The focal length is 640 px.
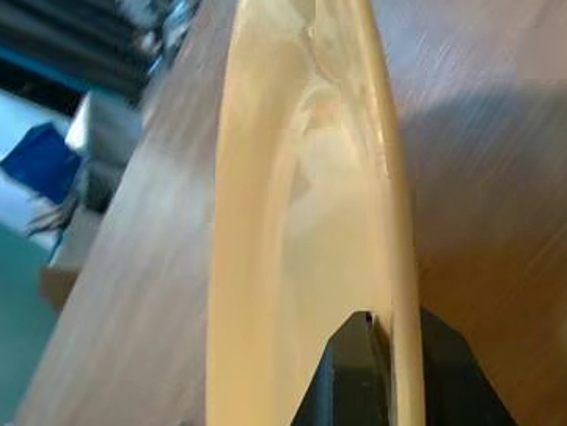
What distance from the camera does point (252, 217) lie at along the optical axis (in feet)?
0.733

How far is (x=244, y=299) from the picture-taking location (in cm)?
22.5

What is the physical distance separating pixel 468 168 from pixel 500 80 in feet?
0.084

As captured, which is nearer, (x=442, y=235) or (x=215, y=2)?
(x=442, y=235)

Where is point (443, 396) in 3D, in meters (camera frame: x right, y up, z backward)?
(0.020, -0.023, -0.077)

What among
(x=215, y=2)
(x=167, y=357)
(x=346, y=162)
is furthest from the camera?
(x=215, y=2)

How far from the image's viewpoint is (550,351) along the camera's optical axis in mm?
134

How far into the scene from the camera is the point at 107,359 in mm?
478

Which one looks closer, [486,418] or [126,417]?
[486,418]

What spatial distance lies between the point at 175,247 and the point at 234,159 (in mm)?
204

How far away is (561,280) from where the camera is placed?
138mm

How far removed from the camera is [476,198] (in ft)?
0.557

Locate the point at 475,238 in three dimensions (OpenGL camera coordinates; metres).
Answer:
(0.051, -0.007, -0.166)

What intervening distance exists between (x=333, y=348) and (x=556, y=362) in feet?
0.226

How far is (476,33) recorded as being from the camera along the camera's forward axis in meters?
0.192

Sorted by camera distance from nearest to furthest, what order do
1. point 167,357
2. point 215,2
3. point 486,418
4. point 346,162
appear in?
point 486,418
point 346,162
point 167,357
point 215,2

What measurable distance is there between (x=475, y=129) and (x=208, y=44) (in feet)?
1.202

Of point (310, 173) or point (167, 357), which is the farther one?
point (167, 357)

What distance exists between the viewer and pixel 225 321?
0.229 metres

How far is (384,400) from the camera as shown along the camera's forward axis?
0.077 m

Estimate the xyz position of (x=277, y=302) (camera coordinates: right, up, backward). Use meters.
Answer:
(-0.002, -0.030, -0.210)

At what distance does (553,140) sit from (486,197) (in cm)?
2.3

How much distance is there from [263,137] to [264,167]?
0.034 ft
